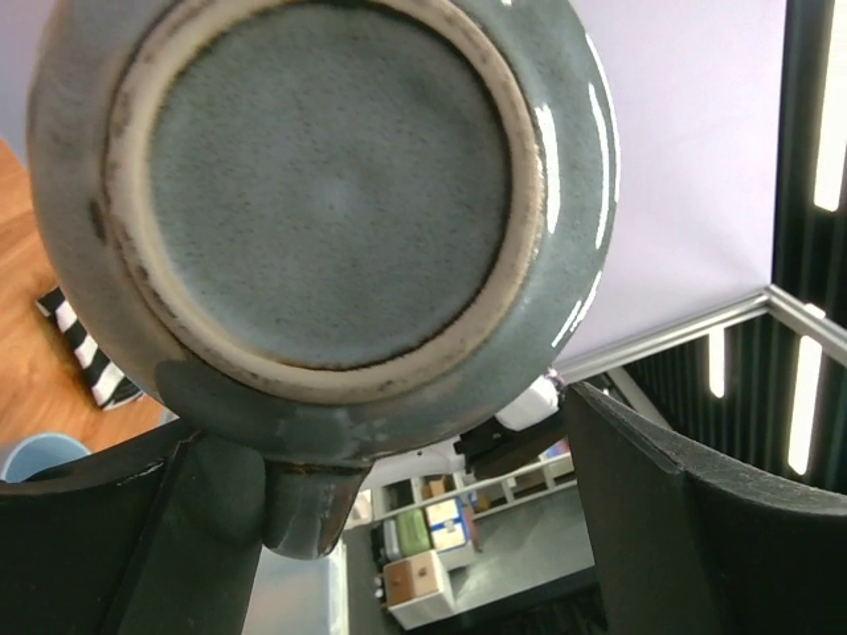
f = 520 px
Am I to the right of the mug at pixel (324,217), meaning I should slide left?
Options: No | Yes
Yes

